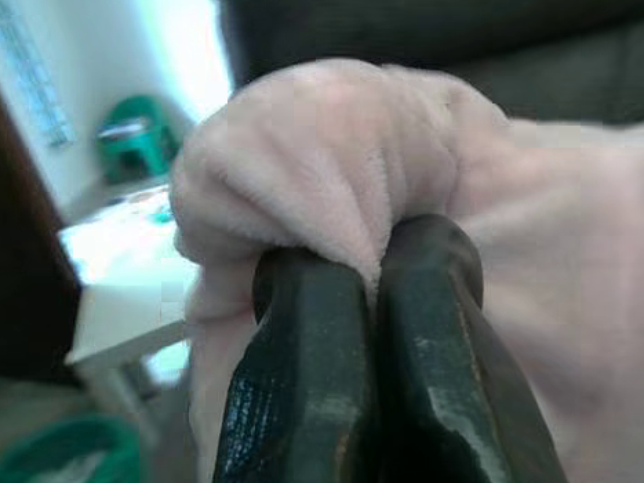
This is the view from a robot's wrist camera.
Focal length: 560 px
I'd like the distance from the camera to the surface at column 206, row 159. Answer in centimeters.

The camera is 9.0cm from the surface at column 206, row 159.

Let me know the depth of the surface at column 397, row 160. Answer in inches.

It's 3.7in away.

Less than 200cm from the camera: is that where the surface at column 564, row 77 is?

yep

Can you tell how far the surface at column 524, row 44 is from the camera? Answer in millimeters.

The surface at column 524, row 44 sits about 824mm away.

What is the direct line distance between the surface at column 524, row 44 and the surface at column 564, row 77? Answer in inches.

~3.0in

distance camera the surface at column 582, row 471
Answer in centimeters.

It's 9.5cm away.

